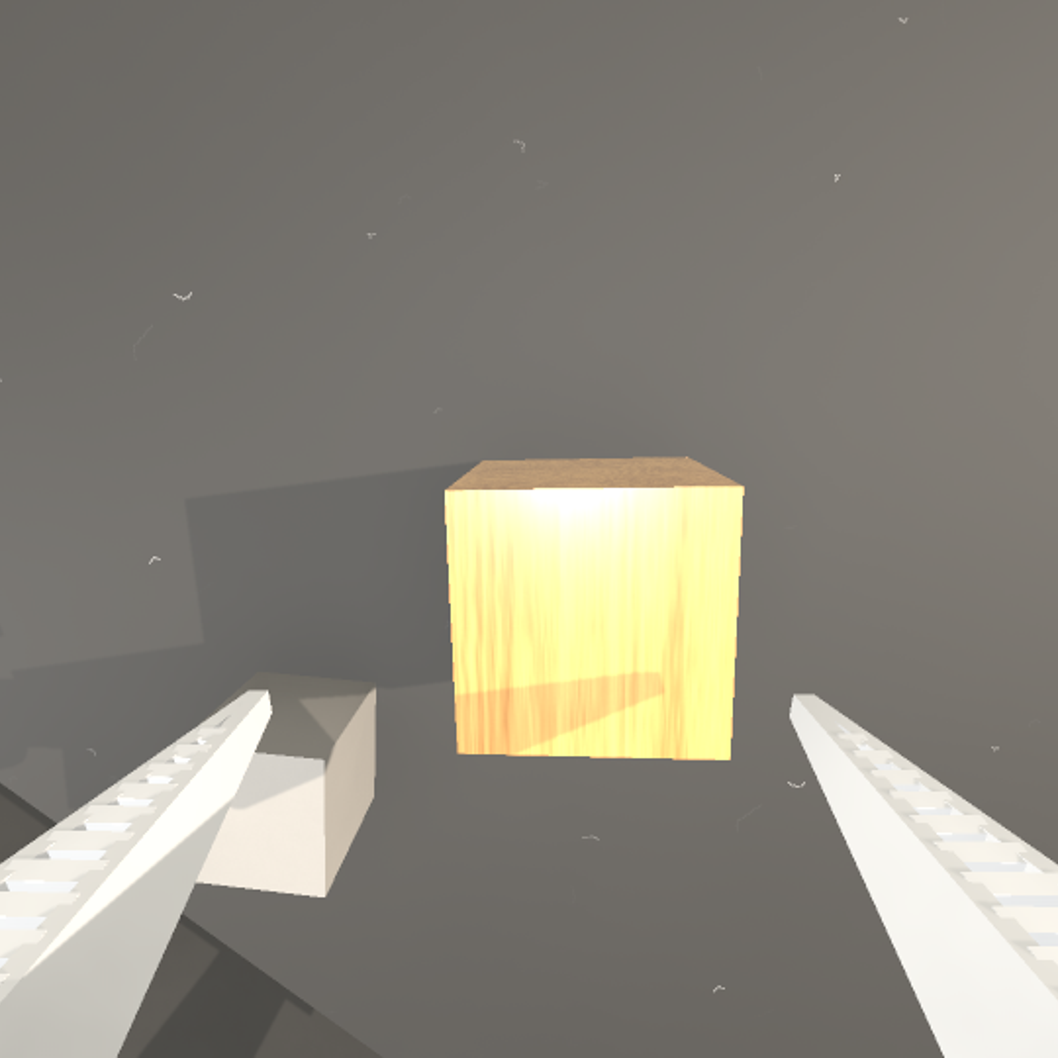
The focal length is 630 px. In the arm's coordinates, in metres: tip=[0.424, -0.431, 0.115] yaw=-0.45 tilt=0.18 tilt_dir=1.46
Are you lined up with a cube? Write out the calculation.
Cube: pixel (594, 608)
Going straight down, the gripper lands at: (533, 661)
Gap right in the picture ~ 0.013 m
Gap up in the picture ~ 0.012 m
Picture right, in the arm's axes = (cos(yaw), sin(yaw)) = (cos(-0.45), sin(-0.45)) = (0.900, -0.435)
Picture up, in the arm's axes = (-sin(yaw), cos(yaw)) = (0.435, 0.900)
Move = gap right * picture right + gap up * picture up = 0.013 * (0.900, -0.435) + 0.012 * (0.435, 0.900) = (0.017, 0.005) m
Goal = tip + move = (0.424, -0.431) + (0.017, 0.005) = (0.441, -0.426) m
Length of the move = sqrt(0.017**2 + 0.005**2) = 0.018 m
Lined up (within 0.02 m)? 0.018 < 0.02, so yes
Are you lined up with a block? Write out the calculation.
Block: pixel (298, 786)
Going straight down, the gripper lands at: (533, 661)
Gap right in the picture ~ -0.061 m
Gap up in the picture ~ -0.044 m
Picture right, in the arm's axes = (cos(yaw), sin(yaw)) = (cos(-0.45), sin(-0.45)) = (0.900, -0.435)
Picture up, in the arm's axes = (-sin(yaw), cos(yaw)) = (0.435, 0.900)
Move = gap right * picture right + gap up * picture up = -0.061 * (0.900, -0.435) + (-0.044) * (0.435, 0.900) = (-0.074, -0.013) m
Goal = tip + move = (0.424, -0.431) + (-0.074, -0.013) = (0.350, -0.444) m
Length of the move = sqrt((-0.074)**2 + (-0.013)**2) = 0.075 m
Lined up (within 0.02 m)? 0.075 >= 0.02, so no
